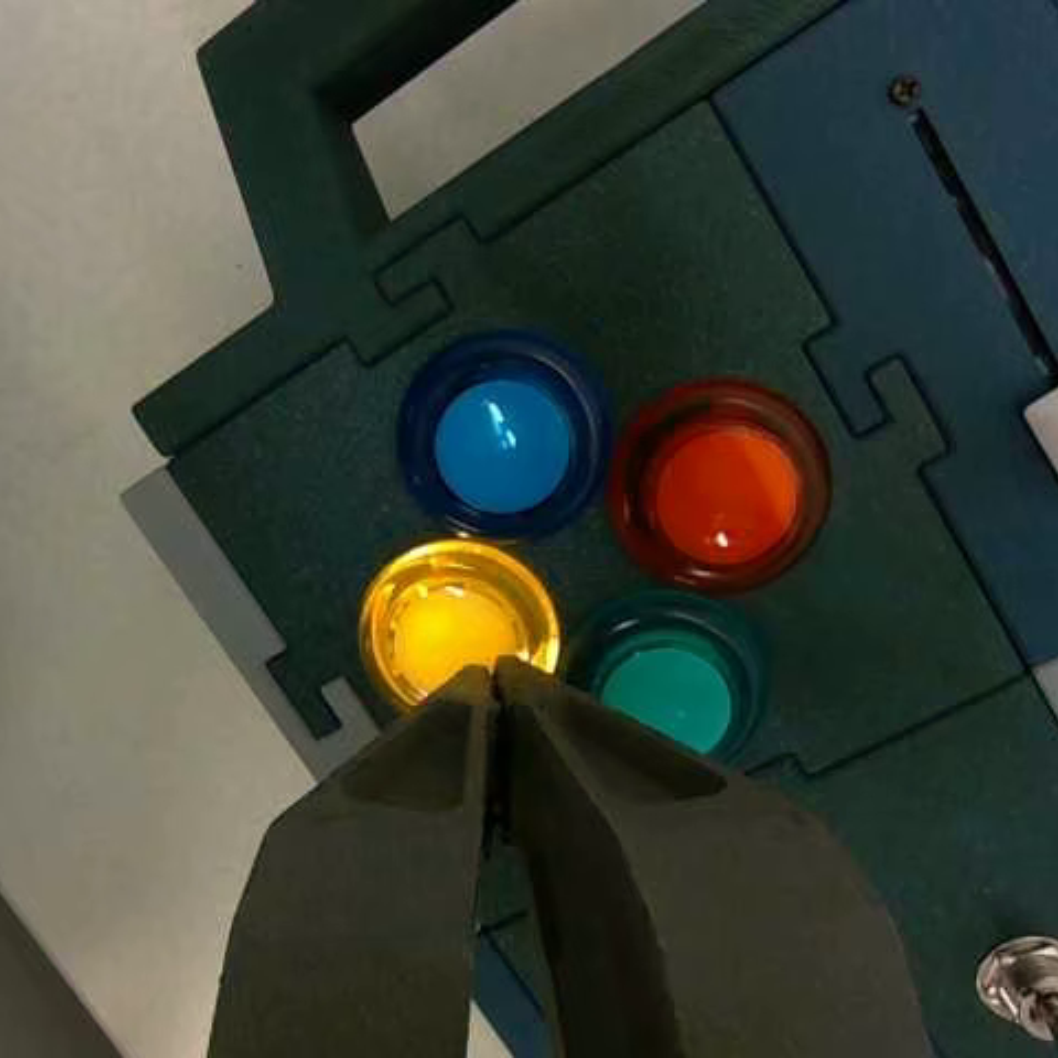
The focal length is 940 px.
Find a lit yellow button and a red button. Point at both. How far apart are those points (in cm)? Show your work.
Lit yellow button: at (455, 618), depth ≈ 14.8 cm
Red button: at (719, 486), depth ≈ 13.6 cm
Offset across the image ≈ 4.3 cm
Depth offset = 14.8 - 13.6 = 1.2 cm
Distance = sqrt(offset across the image^2 + depth offset^2) = sqrt(4.3^2 + 1.2^2) = 4.5 cm
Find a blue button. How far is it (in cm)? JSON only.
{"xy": [501, 435], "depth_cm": 13.8}
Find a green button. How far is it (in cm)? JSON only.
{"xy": [673, 682], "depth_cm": 14.4}
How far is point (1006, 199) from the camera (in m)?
0.129
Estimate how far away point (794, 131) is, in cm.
13.0
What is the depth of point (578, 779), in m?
0.093
